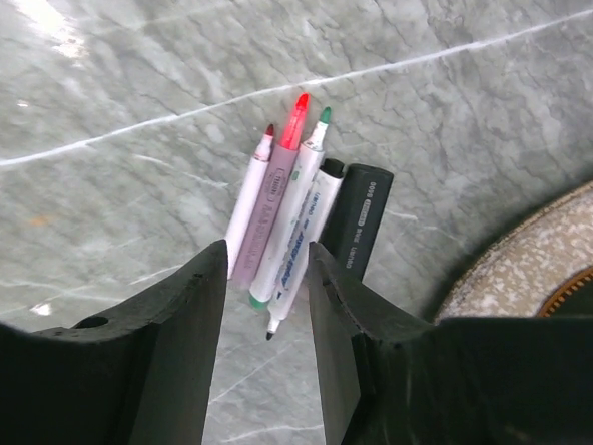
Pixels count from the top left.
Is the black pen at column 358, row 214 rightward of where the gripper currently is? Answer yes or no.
yes

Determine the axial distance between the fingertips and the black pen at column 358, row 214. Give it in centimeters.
4.1 centimetres

